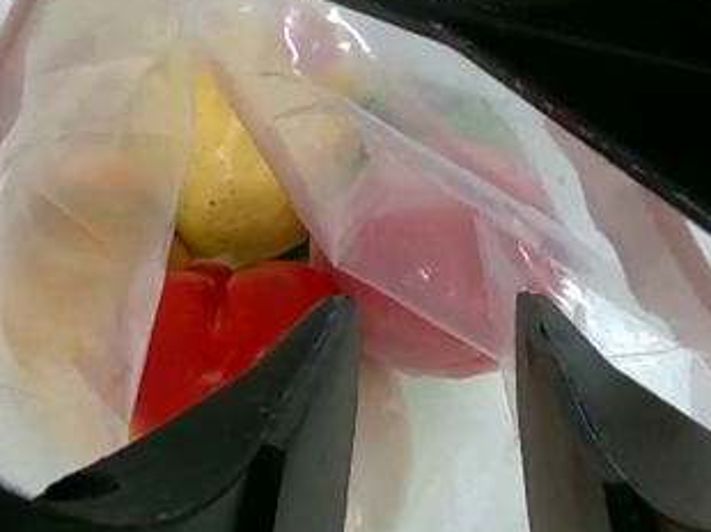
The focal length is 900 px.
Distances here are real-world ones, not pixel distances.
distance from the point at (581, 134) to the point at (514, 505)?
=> 31.0 cm
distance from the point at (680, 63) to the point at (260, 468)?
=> 5.0 cm
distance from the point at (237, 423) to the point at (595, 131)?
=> 4.5 cm
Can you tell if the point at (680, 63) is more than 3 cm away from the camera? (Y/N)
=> Y
